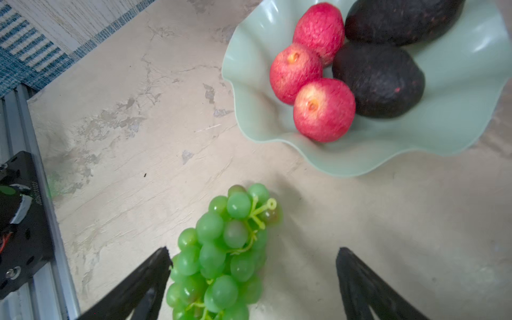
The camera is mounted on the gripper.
To centre the bowl at [360, 163] in the photo, should the bowl at [360, 163] be slid left or right, as seen from the camera?
Answer: left
After turning this image 90 degrees to the left, is the bowl at [360, 163] in the bottom or top half?
Answer: top
